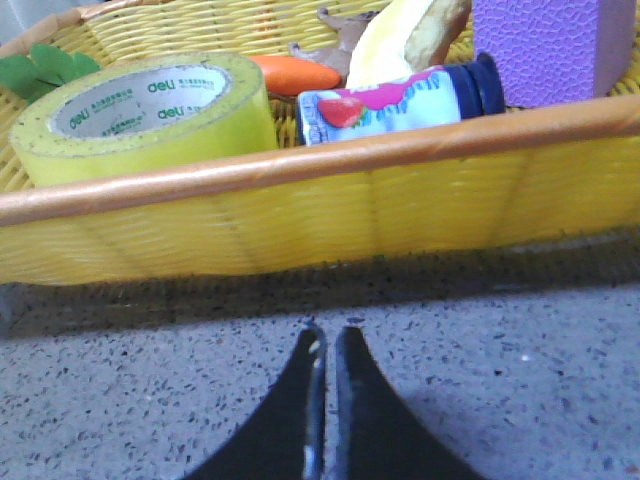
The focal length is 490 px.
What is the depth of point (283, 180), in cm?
12.8
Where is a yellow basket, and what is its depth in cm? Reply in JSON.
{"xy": [541, 174], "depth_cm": 13.5}
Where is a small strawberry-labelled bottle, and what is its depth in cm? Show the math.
Position in the image: (443, 94)
Opposite edges: (297, 122), (500, 81)
Span in the image = sqrt((500 - 297)^2 + (122 - 81)^2) = 207 px
True span ≈ 7.9 cm
Distance from the camera = focal length * true span / span in the image = 490 * 7.9 / 207 = 18.7 cm
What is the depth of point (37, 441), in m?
0.156
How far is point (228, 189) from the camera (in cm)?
13.0
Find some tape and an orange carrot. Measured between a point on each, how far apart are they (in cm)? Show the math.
Tape: at (125, 110), depth ≈ 26.0 cm
Orange carrot: at (290, 75), depth ≈ 29.2 cm
Gap across the image ≈ 8.9 cm
Depth gap = 29.2 - 26.0 = 3.2 cm
Distance = sqrt(gap across the image^2 + depth gap^2) = sqrt(8.9^2 + 3.2^2) = 9.5 cm
